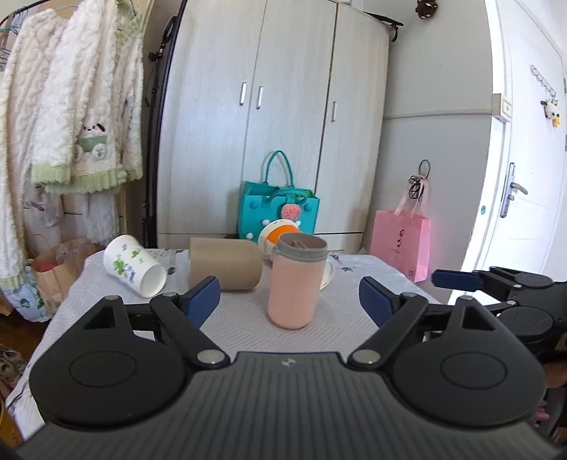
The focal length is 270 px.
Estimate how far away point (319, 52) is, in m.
1.030
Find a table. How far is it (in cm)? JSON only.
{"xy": [241, 329], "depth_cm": 29.9}
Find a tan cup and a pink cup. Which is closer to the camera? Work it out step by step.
Tan cup: at (225, 263), depth ≈ 35.0 cm
Pink cup: at (296, 281), depth ≈ 28.8 cm
Depths: 28.8 < 35.0
Closer: pink cup
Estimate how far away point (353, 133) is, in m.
1.213
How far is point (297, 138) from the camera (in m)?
1.117
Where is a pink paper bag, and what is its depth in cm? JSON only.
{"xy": [402, 240], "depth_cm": 102.9}
